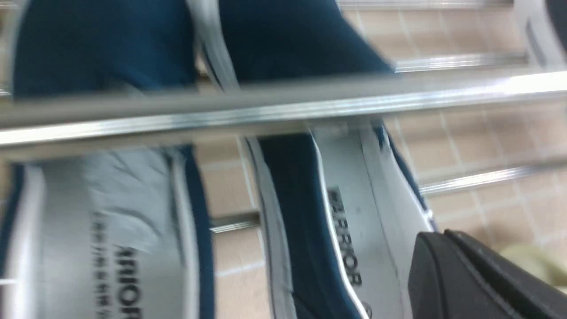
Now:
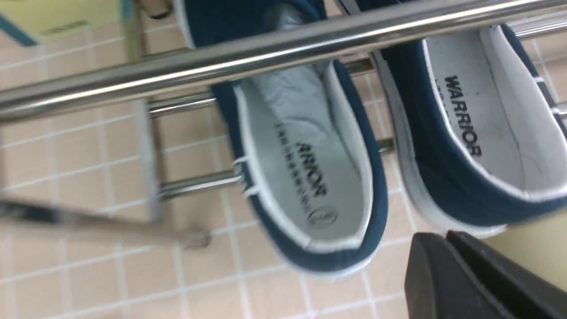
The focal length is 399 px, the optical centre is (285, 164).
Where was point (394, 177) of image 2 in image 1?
[253, 250]
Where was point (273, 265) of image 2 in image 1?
out of view
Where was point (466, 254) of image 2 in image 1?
on the gripper
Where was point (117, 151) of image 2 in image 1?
out of view
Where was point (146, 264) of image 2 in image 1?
out of view
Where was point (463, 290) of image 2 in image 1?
on the gripper
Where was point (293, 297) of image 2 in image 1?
out of view
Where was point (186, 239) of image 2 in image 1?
out of view
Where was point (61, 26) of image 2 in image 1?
out of view
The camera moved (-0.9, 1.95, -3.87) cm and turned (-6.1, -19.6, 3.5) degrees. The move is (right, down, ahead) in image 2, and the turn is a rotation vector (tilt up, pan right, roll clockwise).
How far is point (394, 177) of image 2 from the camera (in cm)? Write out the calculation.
Same point in image 1: (253, 250)
Lens distortion: small
With the camera's turn undone = (253, 250) rotated by (6.1, 19.6, -3.5) degrees = (396, 206)
Parallax in y = 206 - 177 = 29 px
Pixels from centre = 206 - 164 = 42 px
Depth = (focal length · move down - pixels from centre · move ahead) / parallax = (399 · 1.95 - 42 · (-3.87)) / 29 = (778.05 - (-162.54)) / 29 = 940.59 / 29 = 32.4 cm
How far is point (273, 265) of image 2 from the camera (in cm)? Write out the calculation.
Same point in image 1: out of view, so can't triangulate
Depth ≈ 31.6 cm
